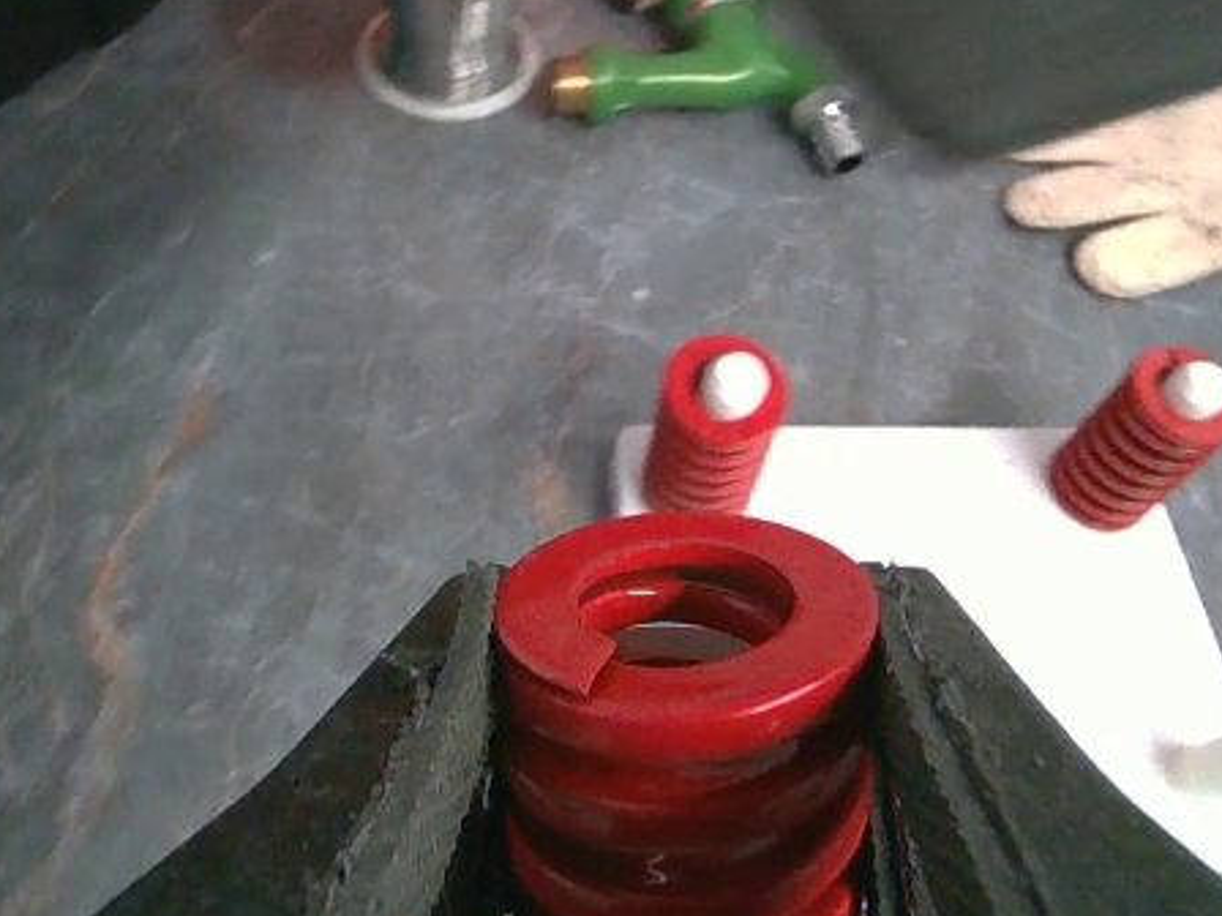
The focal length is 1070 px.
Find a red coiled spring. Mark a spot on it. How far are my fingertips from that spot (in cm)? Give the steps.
Where the fingertips would meet: at (709, 677), depth ≈ 9.5 cm
Red coiled spring: at (705, 456), depth ≈ 24.8 cm
Ahead = object depth - fingertip depth = 24.8 - 9.5 = 15.3 cm
Right of the fingertips ≈ 0.0 cm
Down from the fingertips ≈ 0.2 cm
Total distance = √(ahead² + right² + down²) = √(15.3² + 0.0² + 0.2²) = 15.3 cm
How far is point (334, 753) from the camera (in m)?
0.063
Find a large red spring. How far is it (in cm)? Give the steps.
Location: (688, 767)
Edge pixels: (511, 730), (863, 730)
Apparent span = 863 - 511 = 352 px
True span ≈ 2.6 cm
Distance from the camera = focal length × true span / apparent span = 1070 × 2.6 / 352 = 7.9 cm
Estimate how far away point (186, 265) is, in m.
0.327
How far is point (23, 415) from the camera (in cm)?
28.8
